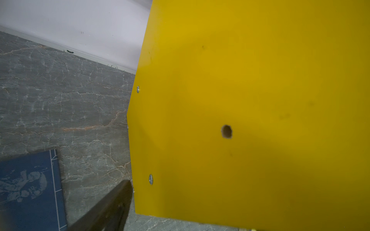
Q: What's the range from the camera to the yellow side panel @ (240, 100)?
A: About 5.4 cm.
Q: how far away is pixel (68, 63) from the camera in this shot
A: About 32.2 cm.
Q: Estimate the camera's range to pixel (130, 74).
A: About 39.4 cm.
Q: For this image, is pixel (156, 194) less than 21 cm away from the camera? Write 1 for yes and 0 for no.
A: 1
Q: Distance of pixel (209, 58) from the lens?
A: About 6.8 cm.
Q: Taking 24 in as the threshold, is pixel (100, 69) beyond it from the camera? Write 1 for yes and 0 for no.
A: 0
